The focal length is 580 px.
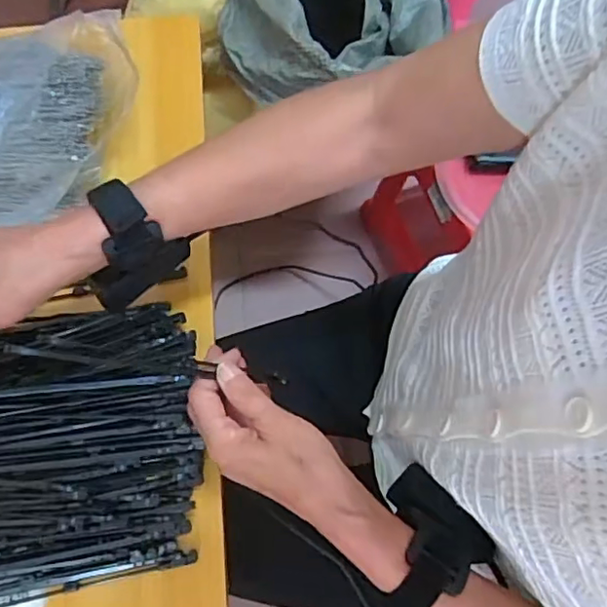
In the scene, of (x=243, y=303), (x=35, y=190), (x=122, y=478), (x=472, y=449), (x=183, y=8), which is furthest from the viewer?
(x=243, y=303)

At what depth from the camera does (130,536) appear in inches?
14.77

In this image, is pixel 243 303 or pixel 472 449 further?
pixel 243 303

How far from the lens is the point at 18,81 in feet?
1.56

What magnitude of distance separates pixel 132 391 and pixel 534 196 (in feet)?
0.93

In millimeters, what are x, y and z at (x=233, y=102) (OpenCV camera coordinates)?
(-85, -239, 688)

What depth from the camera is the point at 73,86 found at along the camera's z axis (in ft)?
1.57

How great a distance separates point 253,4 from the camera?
23.74 inches

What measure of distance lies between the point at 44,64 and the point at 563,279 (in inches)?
17.45

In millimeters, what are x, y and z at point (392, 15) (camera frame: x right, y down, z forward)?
(115, -379, 770)

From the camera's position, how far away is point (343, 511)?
32.5 cm

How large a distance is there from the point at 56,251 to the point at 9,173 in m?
0.19

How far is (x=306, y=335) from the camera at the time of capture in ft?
1.82

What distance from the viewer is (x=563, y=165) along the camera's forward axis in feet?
0.93

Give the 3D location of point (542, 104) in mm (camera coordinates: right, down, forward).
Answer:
(110, -92, 274)

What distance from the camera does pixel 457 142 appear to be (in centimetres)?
34.4

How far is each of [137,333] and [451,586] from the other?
26.3cm

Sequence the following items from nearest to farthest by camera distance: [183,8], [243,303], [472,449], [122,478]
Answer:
[472,449] < [122,478] < [183,8] < [243,303]

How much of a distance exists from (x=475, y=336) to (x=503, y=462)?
0.07m

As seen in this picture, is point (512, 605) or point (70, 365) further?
point (70, 365)

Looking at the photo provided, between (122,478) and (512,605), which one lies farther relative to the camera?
(122,478)

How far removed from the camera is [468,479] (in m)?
0.33

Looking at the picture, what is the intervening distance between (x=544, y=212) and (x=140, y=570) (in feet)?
1.10
